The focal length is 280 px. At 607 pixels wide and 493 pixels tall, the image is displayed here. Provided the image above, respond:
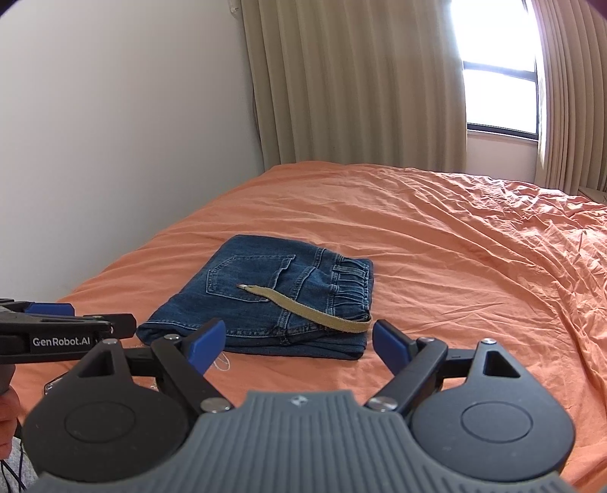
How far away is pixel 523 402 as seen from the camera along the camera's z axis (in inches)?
1.82

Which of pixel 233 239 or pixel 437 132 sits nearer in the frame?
pixel 233 239

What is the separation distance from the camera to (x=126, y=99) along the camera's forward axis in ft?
3.082

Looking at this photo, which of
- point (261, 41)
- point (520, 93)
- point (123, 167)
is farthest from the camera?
point (261, 41)

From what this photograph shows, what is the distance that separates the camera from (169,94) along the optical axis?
3.794 ft

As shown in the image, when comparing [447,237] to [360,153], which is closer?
[447,237]

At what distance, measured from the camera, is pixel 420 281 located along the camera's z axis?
0.461 metres

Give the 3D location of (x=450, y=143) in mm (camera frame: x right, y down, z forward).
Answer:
(862, -667, 1412)

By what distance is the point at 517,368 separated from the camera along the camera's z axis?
0.203ft

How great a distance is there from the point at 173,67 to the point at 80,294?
128.4 cm

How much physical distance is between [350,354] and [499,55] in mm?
2071

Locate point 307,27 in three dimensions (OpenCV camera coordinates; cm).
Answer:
(1.2, -155.0, 144.4)

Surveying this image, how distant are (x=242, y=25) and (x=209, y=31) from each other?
44.3cm

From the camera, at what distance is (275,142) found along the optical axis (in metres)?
1.940

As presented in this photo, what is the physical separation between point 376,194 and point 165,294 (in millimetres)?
671

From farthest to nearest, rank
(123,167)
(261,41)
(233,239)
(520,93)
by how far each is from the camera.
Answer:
1. (261,41)
2. (520,93)
3. (123,167)
4. (233,239)

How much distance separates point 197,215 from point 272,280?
1.662ft

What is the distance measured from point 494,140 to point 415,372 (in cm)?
191.6

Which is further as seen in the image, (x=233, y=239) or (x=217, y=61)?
(x=217, y=61)

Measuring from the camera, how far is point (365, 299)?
1.304 ft

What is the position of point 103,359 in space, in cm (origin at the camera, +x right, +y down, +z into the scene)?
(-6.5, 3.3, 6.9)

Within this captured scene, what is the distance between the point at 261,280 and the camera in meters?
0.449

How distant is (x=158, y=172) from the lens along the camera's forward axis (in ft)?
3.937
